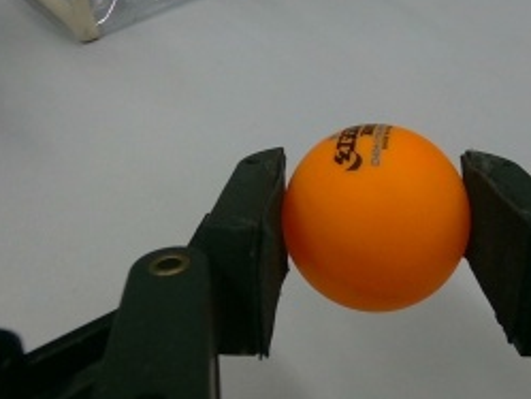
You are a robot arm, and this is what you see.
I want to know how far the orange ball at <376, 201> is from the camera. Use mm. Answer in a sentence.

The orange ball at <376, 201> lies at roughly 71mm from the camera.

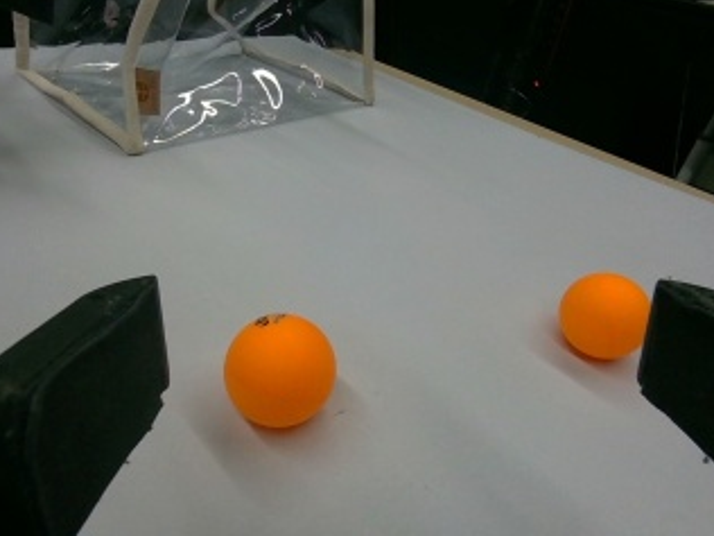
I want to know how far the orange ball at <279, 358> is from the camera. Use mm. Answer in a sentence.

The orange ball at <279, 358> lies at roughly 163mm from the camera.

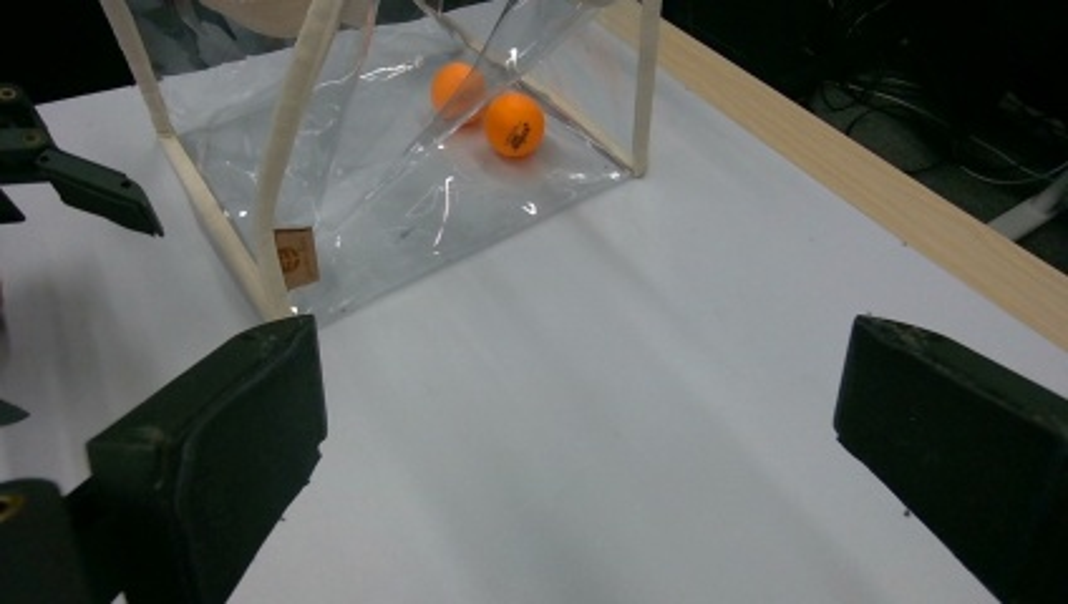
I want to know how far the orange ball at <512, 119> is from the camera. Use mm. Answer in a sentence.

The orange ball at <512, 119> lies at roughly 351mm from the camera.

